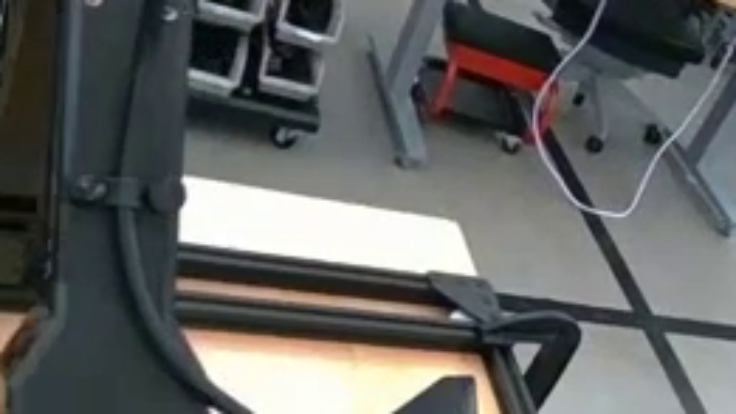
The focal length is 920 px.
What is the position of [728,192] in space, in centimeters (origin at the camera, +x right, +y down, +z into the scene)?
(134.4, -5.8, 324.7)

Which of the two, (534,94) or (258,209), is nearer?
(258,209)

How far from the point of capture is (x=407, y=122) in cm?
268.3

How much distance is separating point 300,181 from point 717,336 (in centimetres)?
122.5

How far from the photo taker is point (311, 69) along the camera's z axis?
2440mm

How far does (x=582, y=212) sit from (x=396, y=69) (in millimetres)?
708

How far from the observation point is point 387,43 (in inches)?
124.39

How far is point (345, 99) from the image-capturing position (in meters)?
2.81

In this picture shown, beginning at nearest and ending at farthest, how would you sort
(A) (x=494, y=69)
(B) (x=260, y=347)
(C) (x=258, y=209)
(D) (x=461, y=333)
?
(B) (x=260, y=347) → (D) (x=461, y=333) → (C) (x=258, y=209) → (A) (x=494, y=69)

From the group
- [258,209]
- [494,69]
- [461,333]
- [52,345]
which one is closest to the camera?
[52,345]

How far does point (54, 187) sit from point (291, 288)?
447mm

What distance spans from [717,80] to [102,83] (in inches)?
124.39

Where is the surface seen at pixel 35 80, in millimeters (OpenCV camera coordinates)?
(-171, -66, 529)

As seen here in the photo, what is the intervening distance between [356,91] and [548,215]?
70.5 cm

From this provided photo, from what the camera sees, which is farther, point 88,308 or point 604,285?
point 604,285

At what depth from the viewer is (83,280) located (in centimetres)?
31.5

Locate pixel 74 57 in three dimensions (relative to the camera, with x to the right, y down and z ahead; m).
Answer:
(-0.090, -0.047, 0.316)

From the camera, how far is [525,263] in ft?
7.98

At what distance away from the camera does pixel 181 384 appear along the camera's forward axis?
0.32m

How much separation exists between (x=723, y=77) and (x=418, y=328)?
2740 mm

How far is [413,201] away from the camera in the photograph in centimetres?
249.1

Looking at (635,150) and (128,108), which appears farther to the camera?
(635,150)

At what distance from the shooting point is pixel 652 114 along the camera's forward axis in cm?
337.1
